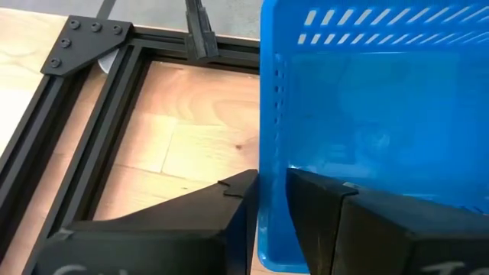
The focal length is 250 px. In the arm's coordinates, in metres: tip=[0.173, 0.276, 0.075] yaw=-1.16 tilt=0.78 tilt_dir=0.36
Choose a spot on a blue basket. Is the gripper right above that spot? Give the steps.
Blue basket: at (374, 72)
Spot straight below the gripper: (255, 210)
Offset right in the picture ≈ 0.081 m
Offset up in the picture ≈ 0.087 m
Picture right, in the arm's axes = (cos(yaw), sin(yaw)) = (cos(-1.16), sin(-1.16)) = (0.399, -0.917)
Picture up, in the arm's axes = (-sin(yaw), cos(yaw)) = (0.917, 0.399)
Move = offset right × picture right + offset up × picture up = 0.081 × (0.399, -0.917) + 0.087 × (0.917, 0.399) = (0.112, -0.040) m
Goal = tip + move = (0.173, 0.276) + (0.112, -0.040) = (0.285, 0.236) m
Distance to move = √(0.112² + (-0.040)²) = 0.119 m
Lined up (within 0.02 m)? 0.119 ≥ 0.02, so no
